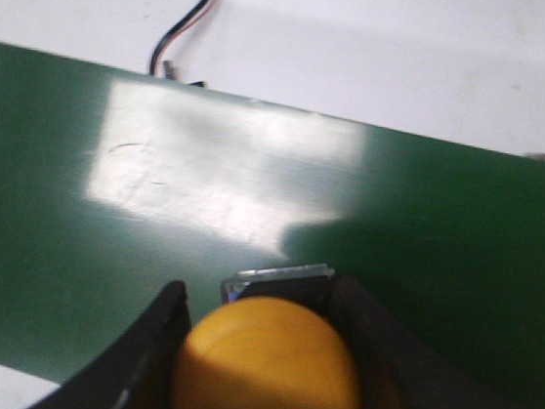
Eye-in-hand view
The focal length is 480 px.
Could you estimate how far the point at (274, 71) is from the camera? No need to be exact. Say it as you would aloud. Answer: Twenty-nine centimetres
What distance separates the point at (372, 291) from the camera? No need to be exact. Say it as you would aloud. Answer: Twenty-one centimetres
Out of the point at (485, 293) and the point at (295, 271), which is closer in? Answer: The point at (295, 271)
